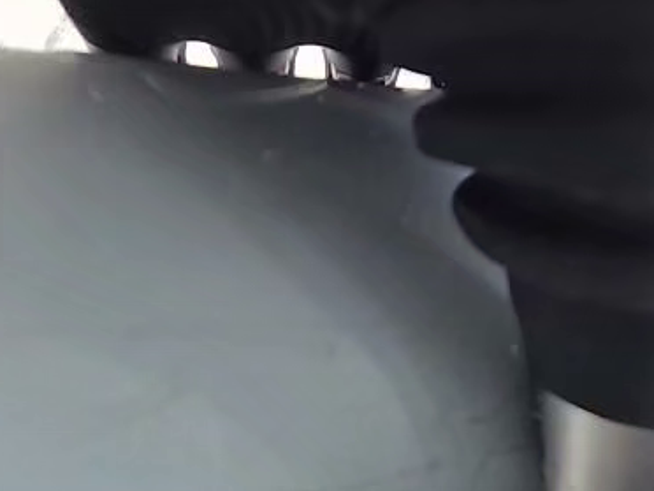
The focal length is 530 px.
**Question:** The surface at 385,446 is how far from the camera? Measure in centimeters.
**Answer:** The camera is 7.3 centimeters from the surface at 385,446.

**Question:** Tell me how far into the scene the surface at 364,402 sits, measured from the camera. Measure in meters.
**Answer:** I'd estimate 0.072 meters.

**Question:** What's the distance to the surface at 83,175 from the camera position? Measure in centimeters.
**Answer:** The depth is 7.3 centimeters.

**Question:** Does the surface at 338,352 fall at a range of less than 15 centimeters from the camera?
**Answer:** yes

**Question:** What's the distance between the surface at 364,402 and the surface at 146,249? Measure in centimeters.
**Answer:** Close to 3.5 centimeters.

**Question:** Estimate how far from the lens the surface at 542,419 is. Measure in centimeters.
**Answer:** 7.5 centimeters or so.

